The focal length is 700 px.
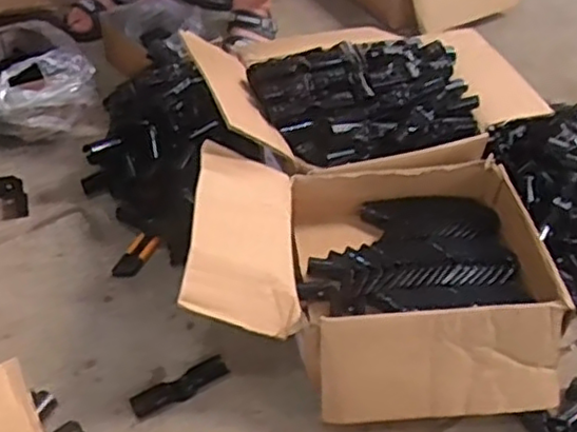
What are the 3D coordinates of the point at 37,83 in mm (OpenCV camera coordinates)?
(-423, -223, 1187)

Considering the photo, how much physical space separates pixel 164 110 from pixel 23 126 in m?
0.273

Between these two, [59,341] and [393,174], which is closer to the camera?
[59,341]

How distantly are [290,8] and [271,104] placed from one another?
2.375 ft

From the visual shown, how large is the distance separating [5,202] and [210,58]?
391mm

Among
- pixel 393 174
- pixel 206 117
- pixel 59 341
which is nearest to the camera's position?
pixel 59 341

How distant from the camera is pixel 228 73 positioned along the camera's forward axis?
1.094 m

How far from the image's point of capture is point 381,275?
0.950 meters

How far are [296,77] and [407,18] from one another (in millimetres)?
615

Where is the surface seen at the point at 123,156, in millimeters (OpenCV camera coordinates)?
(-259, -94, 1107)

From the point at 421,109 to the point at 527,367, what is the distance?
1.395 feet

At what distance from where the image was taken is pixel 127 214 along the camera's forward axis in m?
1.099

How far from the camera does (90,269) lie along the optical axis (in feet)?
3.337

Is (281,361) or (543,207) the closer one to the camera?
(281,361)

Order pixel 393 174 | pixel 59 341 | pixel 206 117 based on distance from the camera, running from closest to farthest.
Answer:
pixel 59 341 → pixel 393 174 → pixel 206 117

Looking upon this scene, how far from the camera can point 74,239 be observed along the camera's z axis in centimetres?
106.0

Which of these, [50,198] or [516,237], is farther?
[50,198]

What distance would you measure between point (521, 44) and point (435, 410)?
1075 mm

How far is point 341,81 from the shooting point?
42.58 inches

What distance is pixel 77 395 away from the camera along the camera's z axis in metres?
0.881

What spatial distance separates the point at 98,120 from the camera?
1272 millimetres

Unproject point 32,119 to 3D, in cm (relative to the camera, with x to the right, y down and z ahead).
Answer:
(-43.2, -16.3, 118.6)

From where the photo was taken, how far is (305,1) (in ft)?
5.531
